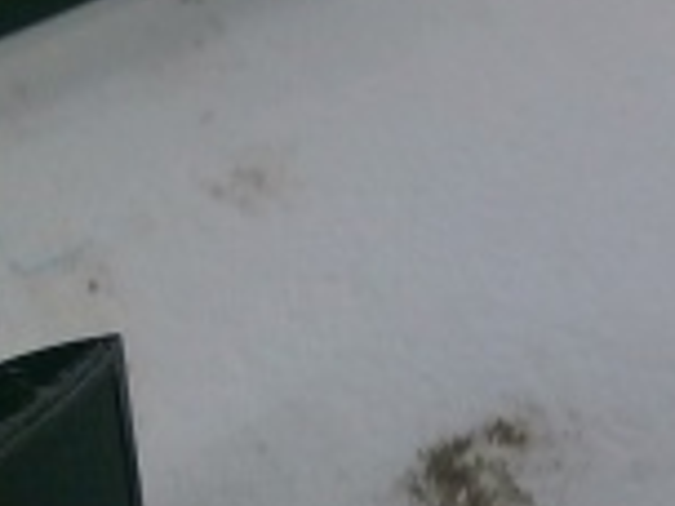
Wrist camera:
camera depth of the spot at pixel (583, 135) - 19.2 cm
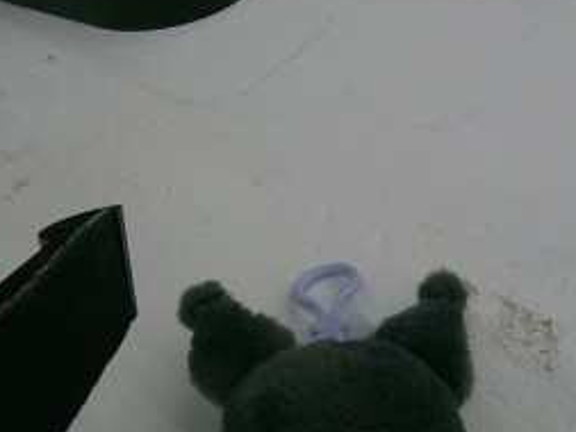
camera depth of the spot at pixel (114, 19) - 37.9 cm
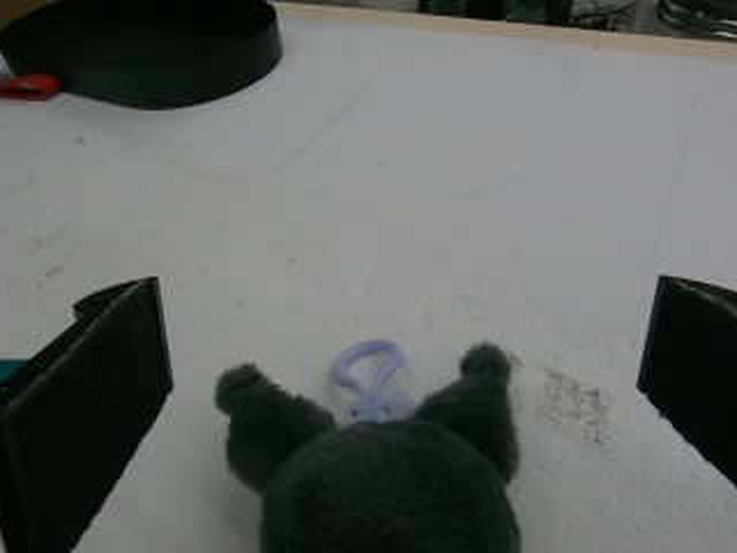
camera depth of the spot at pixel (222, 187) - 29.2 cm
